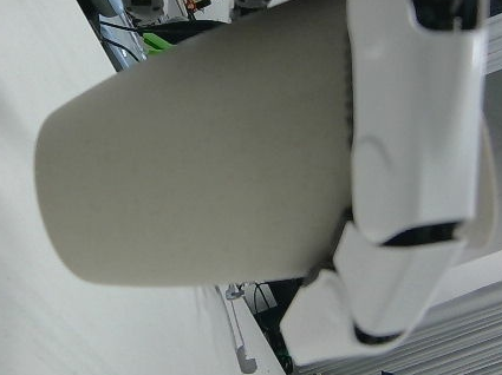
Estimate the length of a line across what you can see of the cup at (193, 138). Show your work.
True size: about 5.6 cm
Endpoints: (185, 41), (207, 283)
Size in pixels = sqrt((207 - 185)^2 + (283 - 41)^2) = 243 px
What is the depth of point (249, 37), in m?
0.116
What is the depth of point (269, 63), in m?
0.110
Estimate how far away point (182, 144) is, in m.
0.114
